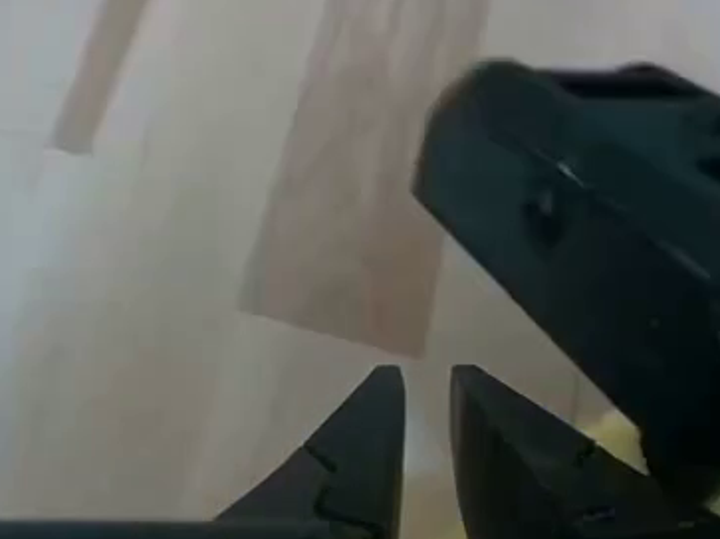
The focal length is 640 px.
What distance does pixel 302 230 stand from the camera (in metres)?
0.163

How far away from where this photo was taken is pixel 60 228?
0.487 feet

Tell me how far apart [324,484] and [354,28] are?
149mm

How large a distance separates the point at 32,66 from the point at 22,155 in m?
0.024

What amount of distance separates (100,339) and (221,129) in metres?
0.060

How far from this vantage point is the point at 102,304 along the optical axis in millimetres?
146

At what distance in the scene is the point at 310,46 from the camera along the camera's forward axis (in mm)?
179

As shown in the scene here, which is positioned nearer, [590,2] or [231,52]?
[231,52]

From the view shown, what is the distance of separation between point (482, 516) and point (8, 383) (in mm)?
105

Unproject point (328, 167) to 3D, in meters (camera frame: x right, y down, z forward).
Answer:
(-0.008, -0.027, 0.170)

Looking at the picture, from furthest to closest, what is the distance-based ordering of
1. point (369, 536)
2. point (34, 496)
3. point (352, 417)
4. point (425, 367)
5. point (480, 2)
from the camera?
point (480, 2), point (425, 367), point (34, 496), point (352, 417), point (369, 536)

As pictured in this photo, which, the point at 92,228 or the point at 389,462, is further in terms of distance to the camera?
the point at 92,228

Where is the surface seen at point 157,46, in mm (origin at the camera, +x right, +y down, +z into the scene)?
(-52, -58, 168)

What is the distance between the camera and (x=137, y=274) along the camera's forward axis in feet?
0.491

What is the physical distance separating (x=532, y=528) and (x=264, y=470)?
8.8cm

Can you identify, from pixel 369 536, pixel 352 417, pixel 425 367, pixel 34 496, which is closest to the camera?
pixel 369 536

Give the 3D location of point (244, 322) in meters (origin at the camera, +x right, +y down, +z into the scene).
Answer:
(-0.027, 0.012, 0.153)

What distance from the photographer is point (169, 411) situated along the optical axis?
14.3 cm

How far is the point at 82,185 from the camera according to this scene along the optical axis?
153 millimetres

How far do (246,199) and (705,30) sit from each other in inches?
6.69

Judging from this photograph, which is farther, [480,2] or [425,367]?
[480,2]

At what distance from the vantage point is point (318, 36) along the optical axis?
0.180 metres

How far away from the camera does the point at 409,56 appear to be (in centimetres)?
18.6
